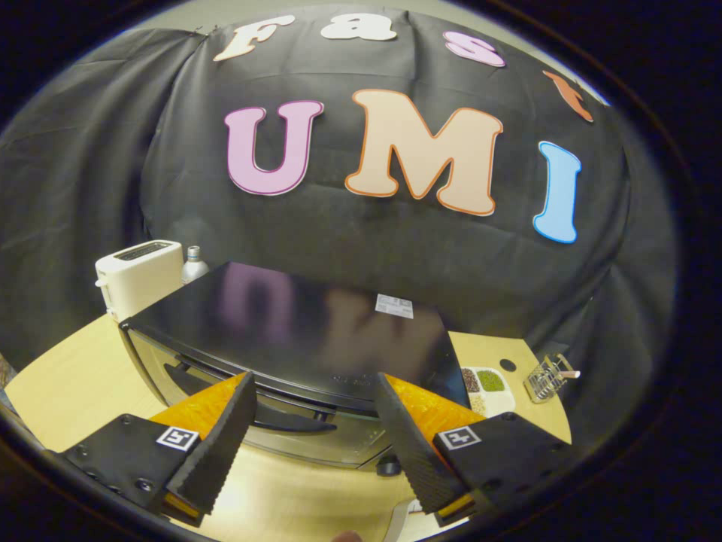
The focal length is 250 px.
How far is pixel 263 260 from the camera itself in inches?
24.51

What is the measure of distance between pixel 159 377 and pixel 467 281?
24.64 inches

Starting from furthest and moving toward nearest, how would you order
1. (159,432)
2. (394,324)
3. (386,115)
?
(386,115) → (394,324) → (159,432)

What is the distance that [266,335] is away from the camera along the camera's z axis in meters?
0.19

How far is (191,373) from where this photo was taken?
14.3 cm

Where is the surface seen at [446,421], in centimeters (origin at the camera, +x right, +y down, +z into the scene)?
(4.0, 7.2, 8.3)

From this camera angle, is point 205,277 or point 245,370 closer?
point 245,370

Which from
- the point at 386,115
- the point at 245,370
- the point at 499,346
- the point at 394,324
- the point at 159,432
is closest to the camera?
the point at 159,432

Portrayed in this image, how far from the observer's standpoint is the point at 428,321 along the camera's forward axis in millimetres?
266

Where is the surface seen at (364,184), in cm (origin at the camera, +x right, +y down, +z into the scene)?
(1.3, -22.2, 52.1)

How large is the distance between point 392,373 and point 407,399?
0.247ft

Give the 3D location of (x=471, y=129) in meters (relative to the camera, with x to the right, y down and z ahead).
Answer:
(0.270, -0.369, 0.432)

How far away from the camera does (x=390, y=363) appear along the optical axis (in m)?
0.19

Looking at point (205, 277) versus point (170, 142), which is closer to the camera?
point (205, 277)

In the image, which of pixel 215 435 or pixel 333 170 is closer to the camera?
pixel 215 435

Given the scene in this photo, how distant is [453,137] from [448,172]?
9.9 centimetres

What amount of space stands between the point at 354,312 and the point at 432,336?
8.7 cm

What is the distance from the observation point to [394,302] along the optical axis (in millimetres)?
295

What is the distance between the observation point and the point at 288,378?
154 mm

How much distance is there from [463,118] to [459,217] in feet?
0.91

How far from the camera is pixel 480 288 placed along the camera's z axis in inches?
22.54

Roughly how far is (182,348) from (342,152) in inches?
20.63

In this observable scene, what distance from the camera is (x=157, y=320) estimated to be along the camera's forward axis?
167 millimetres
